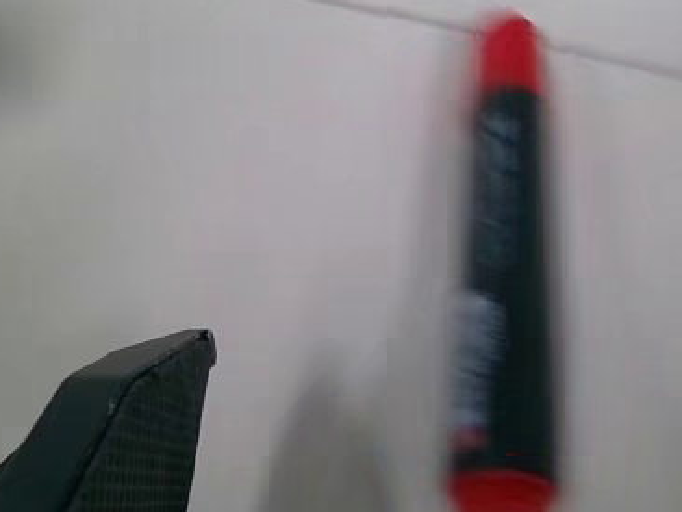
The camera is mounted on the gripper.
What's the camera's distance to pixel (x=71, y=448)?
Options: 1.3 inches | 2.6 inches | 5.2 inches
2.6 inches
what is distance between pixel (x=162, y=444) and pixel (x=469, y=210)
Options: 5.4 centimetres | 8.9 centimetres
8.9 centimetres
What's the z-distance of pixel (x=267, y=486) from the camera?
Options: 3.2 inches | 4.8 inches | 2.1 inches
4.8 inches
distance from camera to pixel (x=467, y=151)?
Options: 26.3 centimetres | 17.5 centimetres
17.5 centimetres
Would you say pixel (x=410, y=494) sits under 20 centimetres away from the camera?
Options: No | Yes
Yes
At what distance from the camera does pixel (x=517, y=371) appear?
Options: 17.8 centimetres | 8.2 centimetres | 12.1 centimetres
12.1 centimetres
